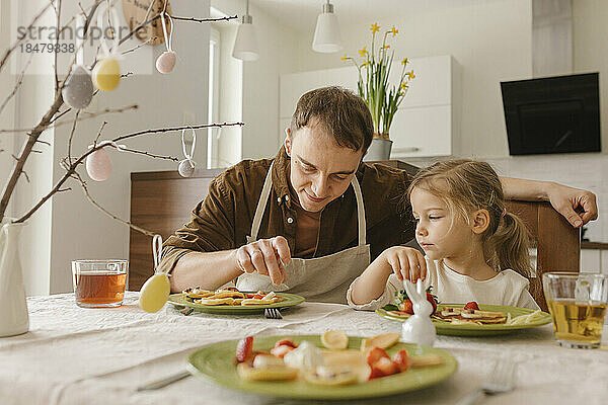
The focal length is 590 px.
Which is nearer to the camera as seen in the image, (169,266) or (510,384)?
(510,384)

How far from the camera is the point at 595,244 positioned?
3.62 m

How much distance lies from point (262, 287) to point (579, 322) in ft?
2.66

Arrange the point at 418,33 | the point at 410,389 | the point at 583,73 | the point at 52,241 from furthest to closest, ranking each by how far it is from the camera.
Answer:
1. the point at 418,33
2. the point at 583,73
3. the point at 52,241
4. the point at 410,389

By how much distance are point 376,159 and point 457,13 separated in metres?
3.01

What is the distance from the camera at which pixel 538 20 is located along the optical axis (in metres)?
4.23

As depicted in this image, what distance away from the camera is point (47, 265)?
2105 millimetres

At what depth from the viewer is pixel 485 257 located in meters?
1.42

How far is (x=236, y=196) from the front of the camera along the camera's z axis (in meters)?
1.60

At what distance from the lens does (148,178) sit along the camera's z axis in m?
2.47

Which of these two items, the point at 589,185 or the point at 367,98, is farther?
the point at 589,185

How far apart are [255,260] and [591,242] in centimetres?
321

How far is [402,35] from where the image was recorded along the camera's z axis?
15.9 ft

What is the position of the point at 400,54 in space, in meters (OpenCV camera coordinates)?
(0.79, -1.22, 4.82)

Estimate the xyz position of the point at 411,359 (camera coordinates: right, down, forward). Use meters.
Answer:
(0.11, 0.16, 0.60)

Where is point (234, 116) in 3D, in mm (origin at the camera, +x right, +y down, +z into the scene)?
(-527, -651, 4473)

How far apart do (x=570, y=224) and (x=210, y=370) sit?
1.17 metres

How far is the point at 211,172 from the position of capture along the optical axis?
2.38 m

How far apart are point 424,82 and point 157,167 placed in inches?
96.1

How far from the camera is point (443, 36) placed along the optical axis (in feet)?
15.4

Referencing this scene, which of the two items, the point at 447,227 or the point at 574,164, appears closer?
the point at 447,227

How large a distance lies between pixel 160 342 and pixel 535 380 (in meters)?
0.46

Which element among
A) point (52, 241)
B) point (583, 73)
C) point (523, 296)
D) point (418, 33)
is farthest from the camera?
point (418, 33)
